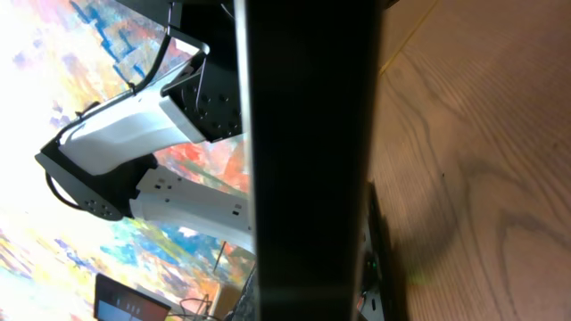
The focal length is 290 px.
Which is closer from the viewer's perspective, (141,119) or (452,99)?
(141,119)

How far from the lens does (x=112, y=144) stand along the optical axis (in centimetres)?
28.5

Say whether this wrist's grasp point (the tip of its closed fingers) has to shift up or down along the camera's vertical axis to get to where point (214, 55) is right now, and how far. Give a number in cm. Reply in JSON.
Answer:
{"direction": "up", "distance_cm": 10.4}

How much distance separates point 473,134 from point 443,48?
26.3cm

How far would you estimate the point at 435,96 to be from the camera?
1.705 feet

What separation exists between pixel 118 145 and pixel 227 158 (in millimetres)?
798

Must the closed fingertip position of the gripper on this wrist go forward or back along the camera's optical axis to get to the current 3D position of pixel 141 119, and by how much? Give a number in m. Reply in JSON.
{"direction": "forward", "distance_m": 0.154}

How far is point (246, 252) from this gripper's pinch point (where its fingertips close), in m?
1.364

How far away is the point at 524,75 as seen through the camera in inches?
14.16

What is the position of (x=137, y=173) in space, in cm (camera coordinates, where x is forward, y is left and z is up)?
(35.9, 18.0, -1.8)

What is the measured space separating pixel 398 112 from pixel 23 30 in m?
1.105

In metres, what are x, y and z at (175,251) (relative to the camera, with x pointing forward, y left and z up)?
(1.426, 0.530, -0.454)

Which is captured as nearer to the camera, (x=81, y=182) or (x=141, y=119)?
(x=141, y=119)

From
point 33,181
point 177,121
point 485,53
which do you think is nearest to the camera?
point 177,121

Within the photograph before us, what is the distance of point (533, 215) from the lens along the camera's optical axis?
27.3cm

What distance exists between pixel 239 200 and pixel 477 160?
0.311 m

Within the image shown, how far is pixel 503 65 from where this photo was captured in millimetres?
400

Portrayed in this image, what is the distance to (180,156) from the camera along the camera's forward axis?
3.590ft

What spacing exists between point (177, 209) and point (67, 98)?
35.78 inches

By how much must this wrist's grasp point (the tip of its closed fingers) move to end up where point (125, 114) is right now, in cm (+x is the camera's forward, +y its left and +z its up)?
(15.9, 13.8, 7.4)

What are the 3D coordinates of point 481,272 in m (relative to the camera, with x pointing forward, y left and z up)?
(0.292, -0.203, -0.115)

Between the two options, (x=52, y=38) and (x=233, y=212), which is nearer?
(x=233, y=212)

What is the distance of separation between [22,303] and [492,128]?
256.7 cm

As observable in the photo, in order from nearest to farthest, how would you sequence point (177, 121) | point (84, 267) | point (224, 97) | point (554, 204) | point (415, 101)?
point (224, 97)
point (177, 121)
point (554, 204)
point (415, 101)
point (84, 267)

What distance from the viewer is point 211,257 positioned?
4.660 feet

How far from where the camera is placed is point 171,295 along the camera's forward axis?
65 mm

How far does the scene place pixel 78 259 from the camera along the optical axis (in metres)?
1.522
